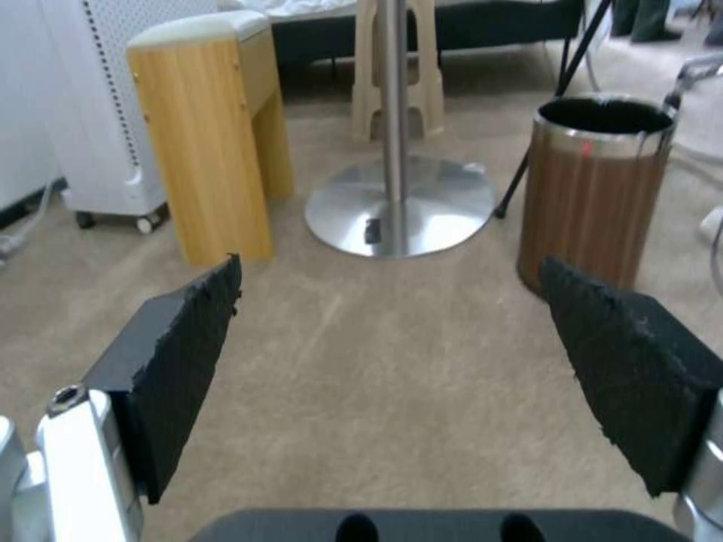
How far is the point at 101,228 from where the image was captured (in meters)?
1.170

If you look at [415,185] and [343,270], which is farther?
[415,185]

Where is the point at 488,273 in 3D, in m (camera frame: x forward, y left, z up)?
(0.792, -0.274, -0.010)

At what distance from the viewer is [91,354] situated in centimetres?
73.3

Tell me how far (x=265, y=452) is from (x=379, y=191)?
0.718m

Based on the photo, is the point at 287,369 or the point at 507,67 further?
the point at 507,67

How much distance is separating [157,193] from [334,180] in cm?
54.4

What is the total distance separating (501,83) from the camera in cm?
197.4

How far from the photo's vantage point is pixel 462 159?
128.0cm

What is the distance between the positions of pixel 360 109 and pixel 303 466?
1.210 m

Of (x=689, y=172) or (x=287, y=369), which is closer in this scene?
(x=287, y=369)

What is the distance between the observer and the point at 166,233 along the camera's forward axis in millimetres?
1098

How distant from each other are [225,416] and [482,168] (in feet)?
3.172

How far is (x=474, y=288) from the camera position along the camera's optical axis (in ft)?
2.488

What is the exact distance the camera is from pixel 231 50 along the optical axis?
0.744 metres

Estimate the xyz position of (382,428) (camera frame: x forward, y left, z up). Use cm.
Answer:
(54.7, -3.1, -18.2)

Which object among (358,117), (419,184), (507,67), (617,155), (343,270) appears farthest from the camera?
(507,67)

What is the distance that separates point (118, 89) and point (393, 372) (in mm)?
917

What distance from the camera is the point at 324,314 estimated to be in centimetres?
75.5

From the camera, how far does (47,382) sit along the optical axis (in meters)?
0.693

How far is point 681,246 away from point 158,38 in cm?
116.5

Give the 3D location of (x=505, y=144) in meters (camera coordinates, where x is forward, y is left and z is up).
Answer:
(1.342, -0.529, 0.341)

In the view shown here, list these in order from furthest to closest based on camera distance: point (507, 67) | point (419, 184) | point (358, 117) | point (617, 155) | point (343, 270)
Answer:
1. point (507, 67)
2. point (358, 117)
3. point (419, 184)
4. point (343, 270)
5. point (617, 155)
